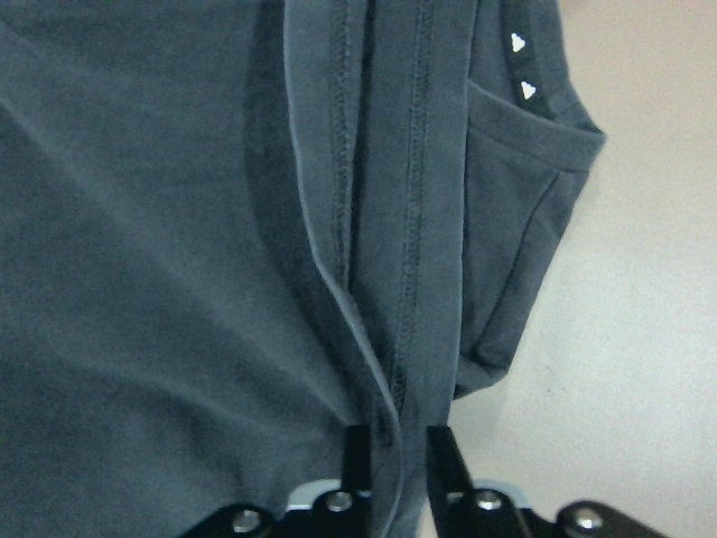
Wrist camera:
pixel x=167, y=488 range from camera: 201 mm
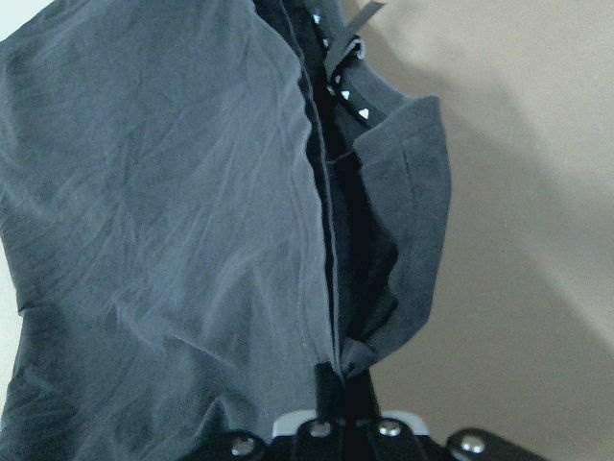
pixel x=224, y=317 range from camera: 271 mm
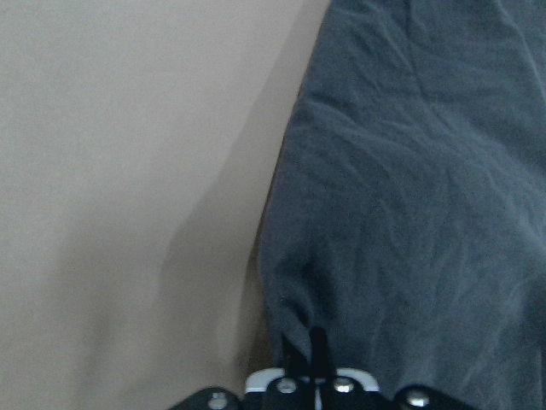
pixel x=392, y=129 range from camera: 200 mm
